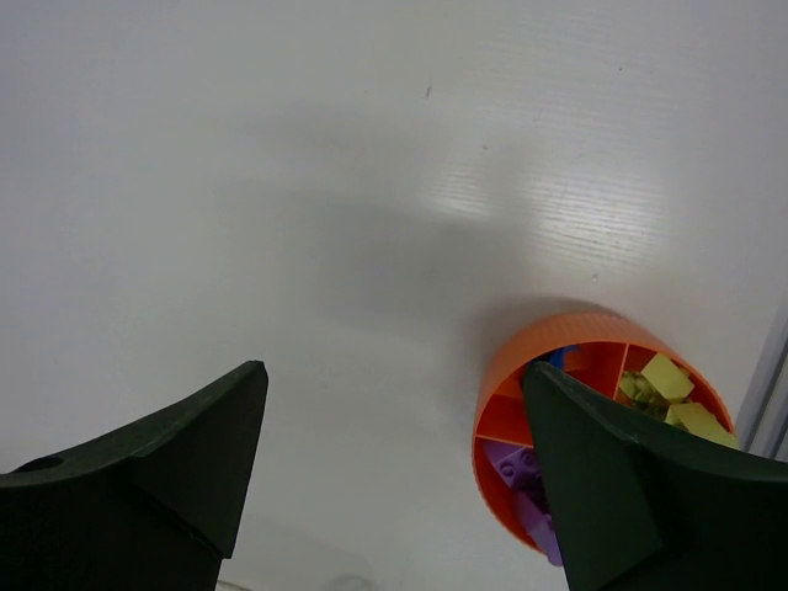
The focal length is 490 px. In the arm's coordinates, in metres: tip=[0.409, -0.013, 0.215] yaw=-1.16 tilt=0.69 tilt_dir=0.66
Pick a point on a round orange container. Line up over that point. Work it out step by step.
Round orange container: pixel (617, 347)
Going straight down, the gripper lands at: (457, 273)
Offset right in the image ≈ 0.100 m
Offset up in the image ≈ -0.031 m
Image right, in the arm's axes = (cos(yaw), sin(yaw)) = (cos(-1.16), sin(-1.16)) = (0.399, -0.917)
Image up, in the arm's axes = (-sin(yaw), cos(yaw)) = (0.917, 0.399)
Move = offset right × image right + offset up × image up = 0.100 × (0.399, -0.917) + (-0.031) × (0.917, 0.399) = (0.011, -0.104) m
Target = tip + move = (0.409, -0.013) + (0.011, -0.104) = (0.420, -0.117) m
Length of the move = √(0.011² + (-0.104)²) = 0.105 m
Already lined up (within 0.02 m)? 0.105 ≥ 0.02, so no
